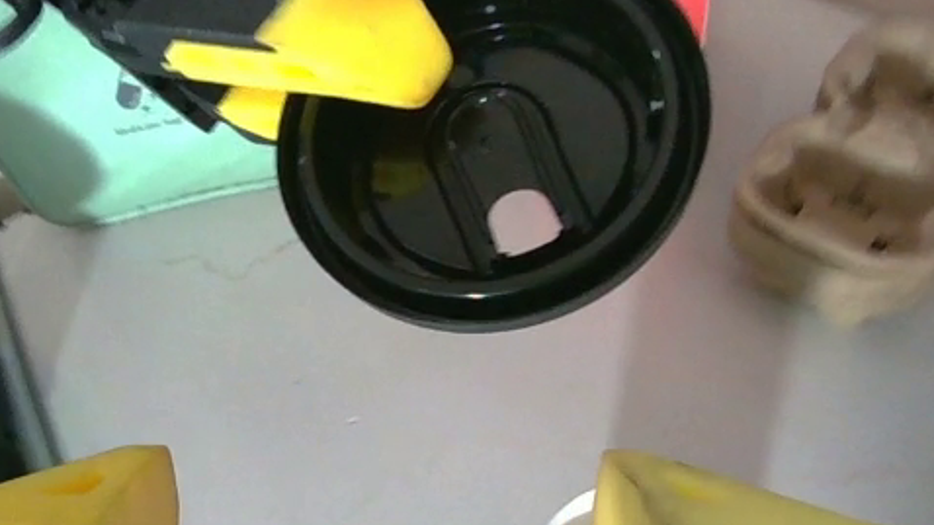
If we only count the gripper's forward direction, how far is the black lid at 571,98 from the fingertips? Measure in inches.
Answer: 3.5 inches from the fingertips.
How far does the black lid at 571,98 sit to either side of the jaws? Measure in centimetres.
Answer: Should be 4.0 centimetres right.
